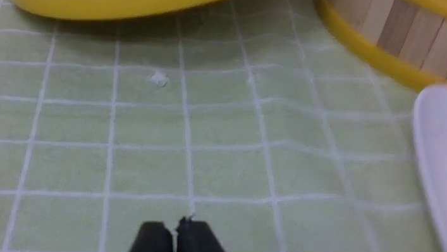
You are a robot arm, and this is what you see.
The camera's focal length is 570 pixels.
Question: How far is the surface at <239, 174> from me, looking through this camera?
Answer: 0.340 metres

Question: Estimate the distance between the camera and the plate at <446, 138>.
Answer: 0.379 metres

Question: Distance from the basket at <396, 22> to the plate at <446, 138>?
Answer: 0.093 metres

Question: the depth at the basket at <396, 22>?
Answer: 0.419 metres

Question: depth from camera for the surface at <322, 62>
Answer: 0.442 metres

